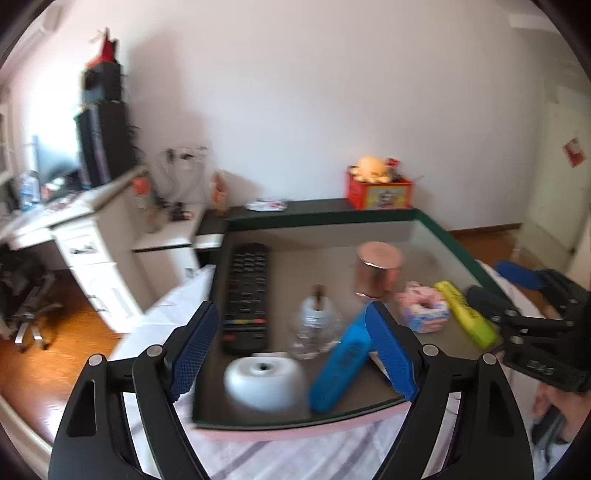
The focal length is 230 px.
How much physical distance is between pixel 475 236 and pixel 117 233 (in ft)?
8.686

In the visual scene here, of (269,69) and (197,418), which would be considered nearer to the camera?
(197,418)

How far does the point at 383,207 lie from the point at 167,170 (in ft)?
3.840

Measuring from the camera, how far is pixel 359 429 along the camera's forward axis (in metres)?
0.120

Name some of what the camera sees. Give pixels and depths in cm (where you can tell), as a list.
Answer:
- small glass bottle [314, 325]
- white rounded holder [264, 382]: 11.3 cm
- remote control [246, 295]: 22.4 cm

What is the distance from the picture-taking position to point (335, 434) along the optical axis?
4.72 inches

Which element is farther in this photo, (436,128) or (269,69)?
(436,128)

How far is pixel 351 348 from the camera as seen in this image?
15.7cm

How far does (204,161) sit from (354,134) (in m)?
0.821

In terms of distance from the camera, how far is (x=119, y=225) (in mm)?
758

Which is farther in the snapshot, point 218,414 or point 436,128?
point 436,128

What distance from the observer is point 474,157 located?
126.0 centimetres

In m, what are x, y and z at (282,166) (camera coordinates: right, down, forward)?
(-0.040, -0.406, 1.160)

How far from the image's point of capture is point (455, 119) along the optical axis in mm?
1091

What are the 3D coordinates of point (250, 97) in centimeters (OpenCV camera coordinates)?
(-19.1, -71.6, 94.0)

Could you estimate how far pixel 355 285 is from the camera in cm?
23.4

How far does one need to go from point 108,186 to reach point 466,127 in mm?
2176

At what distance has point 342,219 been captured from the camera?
295mm
